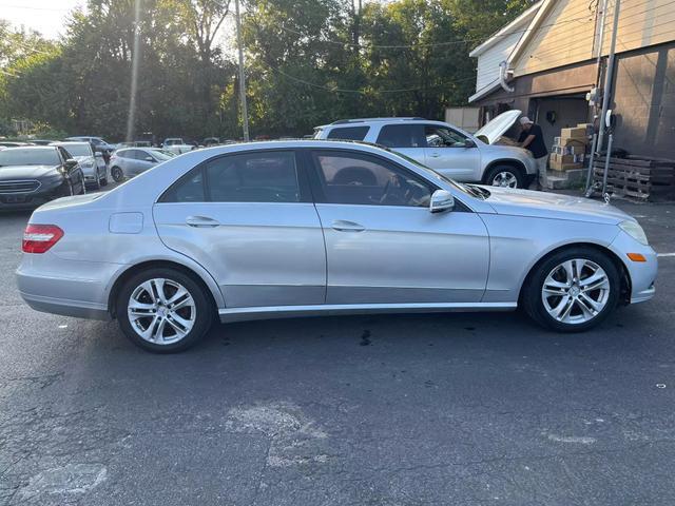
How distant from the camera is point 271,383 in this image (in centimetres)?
363

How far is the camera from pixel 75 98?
40531 millimetres

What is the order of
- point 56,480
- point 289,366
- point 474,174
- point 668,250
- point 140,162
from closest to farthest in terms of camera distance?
point 56,480, point 289,366, point 668,250, point 474,174, point 140,162

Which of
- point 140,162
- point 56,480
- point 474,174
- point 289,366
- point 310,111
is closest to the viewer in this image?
point 56,480

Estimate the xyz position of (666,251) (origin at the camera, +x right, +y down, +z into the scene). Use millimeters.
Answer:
(4342, -21, 6953)

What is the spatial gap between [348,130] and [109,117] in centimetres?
3571

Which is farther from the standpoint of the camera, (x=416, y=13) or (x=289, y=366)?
(x=416, y=13)

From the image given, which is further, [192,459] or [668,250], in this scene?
[668,250]

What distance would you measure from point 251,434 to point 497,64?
79.2 feet

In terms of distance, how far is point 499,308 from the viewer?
4.20 m

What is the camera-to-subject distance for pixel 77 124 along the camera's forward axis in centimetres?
4169

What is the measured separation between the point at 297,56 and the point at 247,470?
39785mm

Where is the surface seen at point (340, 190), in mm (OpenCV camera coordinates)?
(21, -494, 4141)

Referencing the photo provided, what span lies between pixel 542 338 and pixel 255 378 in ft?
7.46

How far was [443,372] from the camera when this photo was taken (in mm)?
3693

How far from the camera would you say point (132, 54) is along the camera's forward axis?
1576 inches

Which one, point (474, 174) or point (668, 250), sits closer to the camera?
point (668, 250)

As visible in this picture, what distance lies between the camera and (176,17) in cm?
4069

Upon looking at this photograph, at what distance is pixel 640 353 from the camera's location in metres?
3.89

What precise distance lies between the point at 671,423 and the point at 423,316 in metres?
2.12

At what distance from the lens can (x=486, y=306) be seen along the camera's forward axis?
417cm

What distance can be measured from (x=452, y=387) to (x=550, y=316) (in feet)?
4.08

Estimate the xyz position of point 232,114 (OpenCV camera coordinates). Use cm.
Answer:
(-835, -1104, 4188)
